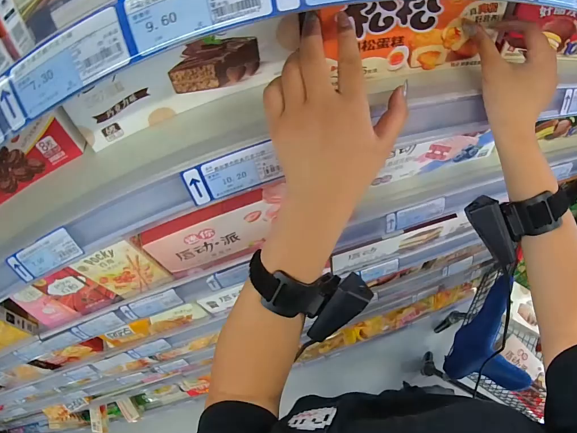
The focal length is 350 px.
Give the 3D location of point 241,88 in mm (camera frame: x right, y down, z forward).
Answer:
(-50, -124, 326)

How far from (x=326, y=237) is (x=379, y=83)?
0.16 m

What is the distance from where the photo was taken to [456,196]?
1.498 ft

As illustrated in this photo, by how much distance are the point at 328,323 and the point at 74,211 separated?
10.34 inches

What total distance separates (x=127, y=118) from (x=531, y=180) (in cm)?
38.9

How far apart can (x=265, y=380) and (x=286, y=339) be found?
0.04 m

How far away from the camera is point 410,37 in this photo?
0.924ft

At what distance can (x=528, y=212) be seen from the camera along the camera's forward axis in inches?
10.38

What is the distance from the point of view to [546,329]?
26.2cm

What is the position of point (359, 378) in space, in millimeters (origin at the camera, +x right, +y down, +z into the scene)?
(255, 613, 1212)

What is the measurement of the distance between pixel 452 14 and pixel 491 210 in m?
0.19

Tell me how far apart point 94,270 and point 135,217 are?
128 mm

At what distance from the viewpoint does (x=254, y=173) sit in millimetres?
295

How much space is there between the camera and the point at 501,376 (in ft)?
1.82

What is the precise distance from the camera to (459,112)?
37.6 cm

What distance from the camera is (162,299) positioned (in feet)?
1.52

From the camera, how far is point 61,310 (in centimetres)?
42.5

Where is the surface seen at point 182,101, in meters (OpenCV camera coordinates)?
(-0.108, -0.113, 0.323)
